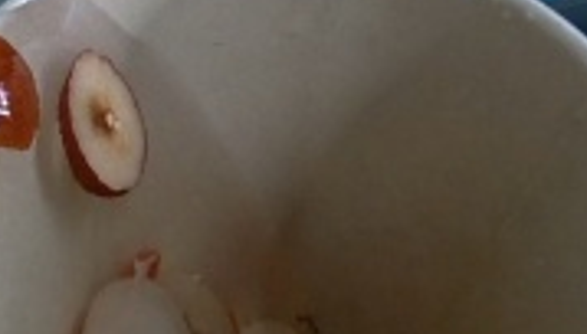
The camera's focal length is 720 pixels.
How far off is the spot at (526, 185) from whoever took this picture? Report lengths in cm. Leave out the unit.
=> 9.8
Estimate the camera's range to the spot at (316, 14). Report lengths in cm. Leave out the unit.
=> 10.4
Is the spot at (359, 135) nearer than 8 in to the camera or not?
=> yep
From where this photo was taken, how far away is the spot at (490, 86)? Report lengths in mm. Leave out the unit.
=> 99
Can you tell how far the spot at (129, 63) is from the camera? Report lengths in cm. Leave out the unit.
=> 9.6
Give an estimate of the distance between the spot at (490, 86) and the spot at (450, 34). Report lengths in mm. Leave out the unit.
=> 9
